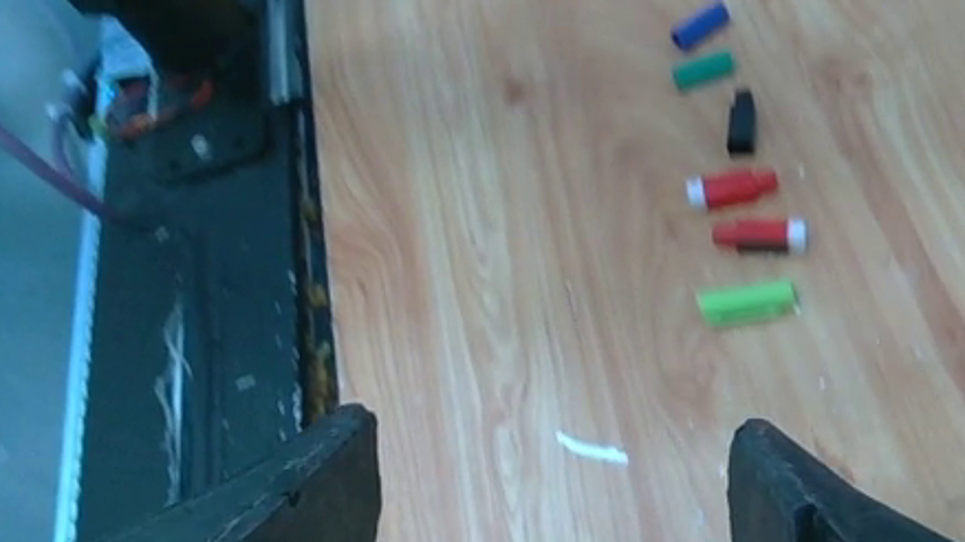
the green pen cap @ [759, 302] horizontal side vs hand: Right.
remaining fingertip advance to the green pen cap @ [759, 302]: 18.2 cm.
